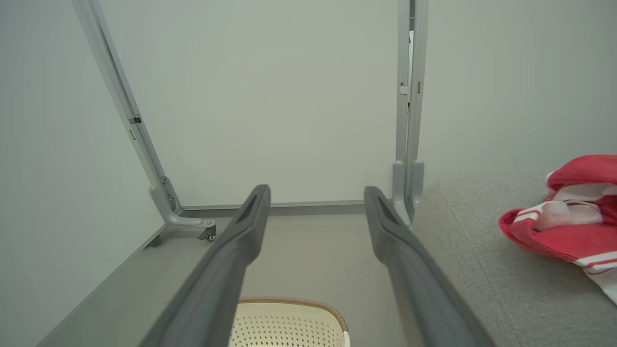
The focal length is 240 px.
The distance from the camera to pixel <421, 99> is 0.740 meters.
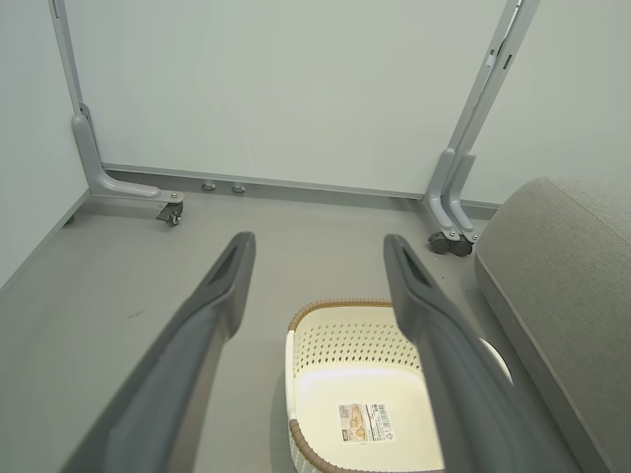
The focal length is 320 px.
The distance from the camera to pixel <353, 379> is 0.567 meters.
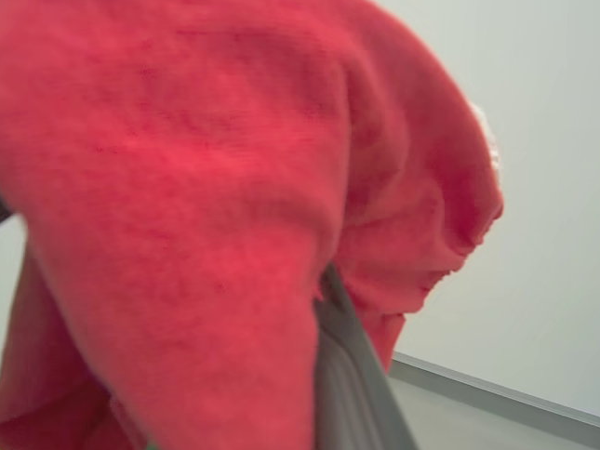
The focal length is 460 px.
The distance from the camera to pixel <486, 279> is 0.817 meters.
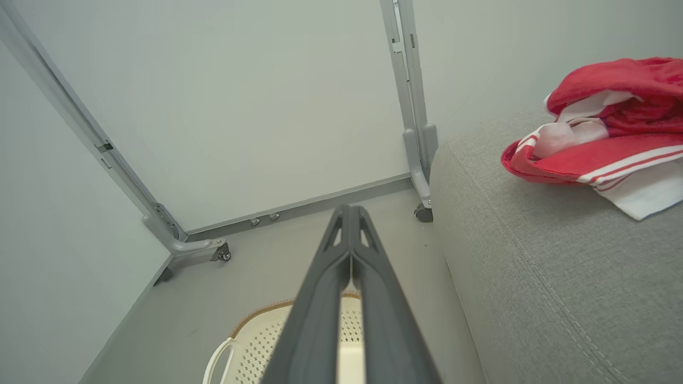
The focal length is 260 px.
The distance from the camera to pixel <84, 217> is 0.688 meters.
